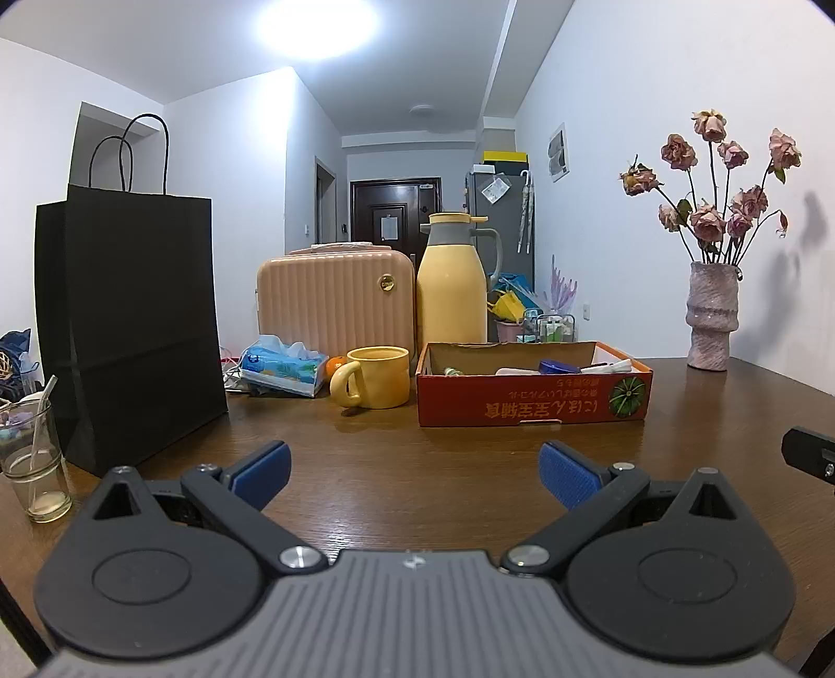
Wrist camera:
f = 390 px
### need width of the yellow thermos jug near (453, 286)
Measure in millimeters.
156 mm.

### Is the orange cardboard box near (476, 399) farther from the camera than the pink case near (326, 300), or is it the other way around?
The pink case.

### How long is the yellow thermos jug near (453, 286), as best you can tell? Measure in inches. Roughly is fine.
10 in.

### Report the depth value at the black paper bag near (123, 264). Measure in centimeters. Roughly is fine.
34 cm.

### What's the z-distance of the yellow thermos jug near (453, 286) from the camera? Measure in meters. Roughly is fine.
0.71 m.

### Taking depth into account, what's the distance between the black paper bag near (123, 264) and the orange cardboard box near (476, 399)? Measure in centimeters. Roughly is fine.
46 cm.

